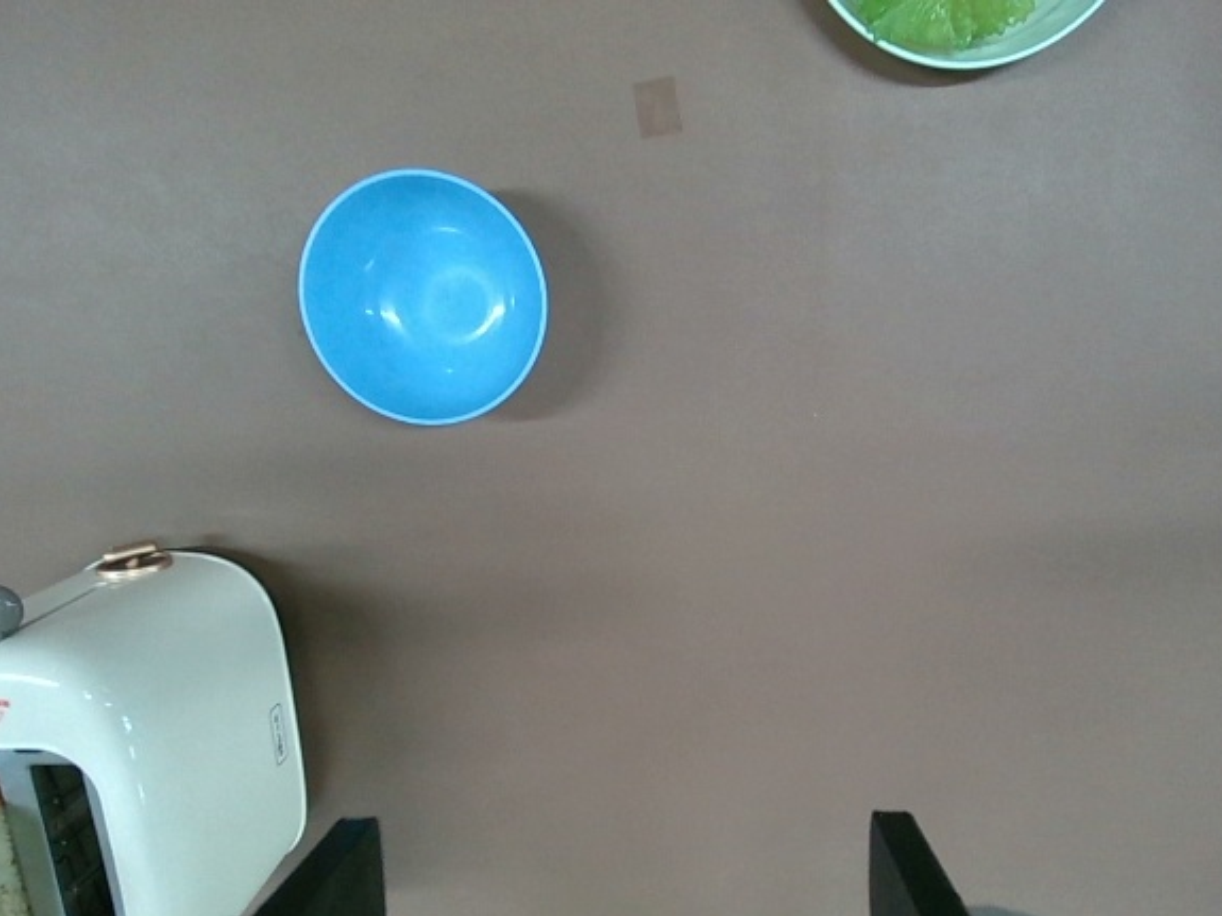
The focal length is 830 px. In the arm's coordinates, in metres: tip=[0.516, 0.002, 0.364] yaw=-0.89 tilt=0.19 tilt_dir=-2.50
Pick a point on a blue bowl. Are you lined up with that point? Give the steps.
Blue bowl: at (423, 292)
Going straight down, the gripper lands at: (670, 452)
Gap right in the picture ≈ -0.146 m
Gap up in the picture ≈ 0.101 m
Picture right, in the arm's axes = (cos(yaw), sin(yaw)) = (cos(-0.89), sin(-0.89)) = (0.629, -0.777)
Picture up, in the arm's axes = (-sin(yaw), cos(yaw)) = (0.777, 0.629)
Move = gap right × picture right + gap up × picture up = -0.146 × (0.629, -0.777) + 0.101 × (0.777, 0.629) = (-0.013, 0.177) m
Target = tip + move = (0.516, 0.002) + (-0.013, 0.177) = (0.503, 0.179) m
Distance to move = √((-0.013)² + 0.177²) = 0.177 m
Lined up (within 0.02 m)? 0.177 ≥ 0.02, so no
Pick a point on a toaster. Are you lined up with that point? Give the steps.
Toaster: at (149, 755)
Going straight down, the gripper lands at: (670, 452)
Gap right in the picture ≈ -0.265 m
Gap up in the picture ≈ -0.122 m
Picture right, in the arm's axes = (cos(yaw), sin(yaw)) = (cos(-0.89), sin(-0.89)) = (0.629, -0.777)
Picture up, in the arm's axes = (-sin(yaw), cos(yaw)) = (0.777, 0.629)
Move = gap right × picture right + gap up × picture up = -0.265 × (0.629, -0.777) + (-0.122) × (0.777, 0.629) = (-0.261, 0.129) m
Target = tip + move = (0.516, 0.002) + (-0.261, 0.129) = (0.255, 0.131) m
Distance to move = √((-0.261)² + 0.129²) = 0.291 m
Lined up (within 0.02 m)? 0.291 ≥ 0.02, so no
